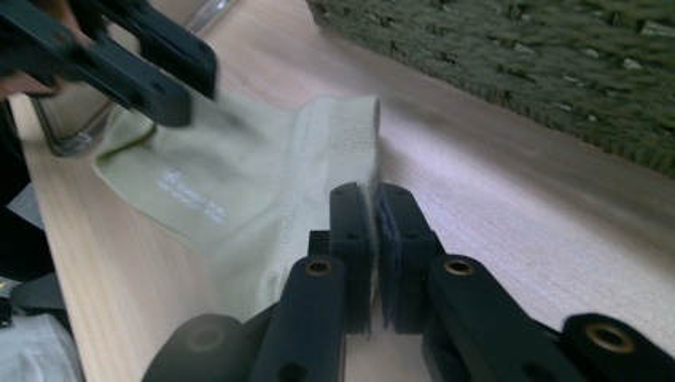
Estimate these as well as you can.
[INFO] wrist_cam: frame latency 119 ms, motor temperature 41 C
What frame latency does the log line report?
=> 119 ms
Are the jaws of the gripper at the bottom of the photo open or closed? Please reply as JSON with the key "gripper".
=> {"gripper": "closed"}
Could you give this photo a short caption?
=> Black gripper holding a pale green sock
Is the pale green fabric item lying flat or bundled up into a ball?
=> It is lying mostly flat on the table, with its edge pinched in the gripper.
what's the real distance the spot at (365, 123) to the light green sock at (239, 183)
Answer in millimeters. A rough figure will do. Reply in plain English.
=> Between the spot at (365, 123) and the light green sock at (239, 183), the distance is 67 mm.
